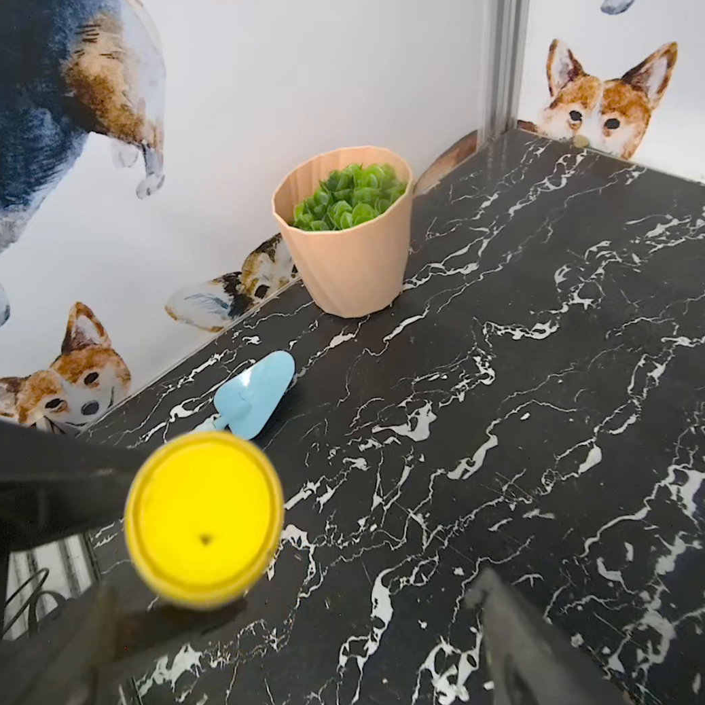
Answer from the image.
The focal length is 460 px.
(1) Does the lid have to move farther from or closer to the camera to get to the blue trowel?
Solution: Farther
(2) Is the lid positioned more than 4 cm off the gripper's forward line of sight? Reply YES or NO.
Solution: NO
(3) So in this frame, is the blue trowel off to the left or the right of the gripper?
Solution: Left
